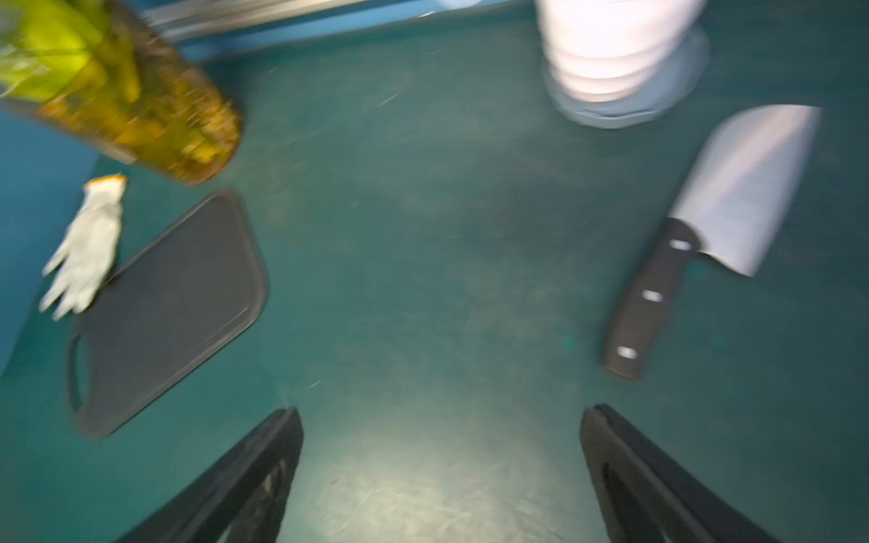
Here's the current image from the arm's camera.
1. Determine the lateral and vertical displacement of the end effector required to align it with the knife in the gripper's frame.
23.9 cm right and 0.5 cm up, then it's aligned.
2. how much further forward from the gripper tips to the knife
I'd say 18.5 cm.
